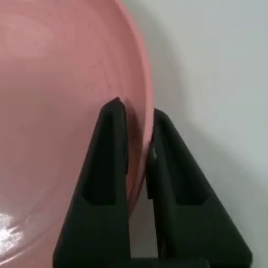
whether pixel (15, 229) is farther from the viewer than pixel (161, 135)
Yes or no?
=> yes
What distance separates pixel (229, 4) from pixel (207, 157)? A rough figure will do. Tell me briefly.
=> About 67 millimeters, straight-line.
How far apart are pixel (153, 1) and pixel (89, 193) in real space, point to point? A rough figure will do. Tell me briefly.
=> It's about 94 millimeters.
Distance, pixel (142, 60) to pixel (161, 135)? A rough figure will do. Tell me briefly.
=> 32 millimeters or so.
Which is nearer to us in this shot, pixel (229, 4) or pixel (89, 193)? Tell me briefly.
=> Pixel (89, 193) is nearer.
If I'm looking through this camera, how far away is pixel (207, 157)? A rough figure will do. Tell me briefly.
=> 118 millimeters from the camera.
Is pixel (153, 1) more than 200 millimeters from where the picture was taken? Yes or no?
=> no
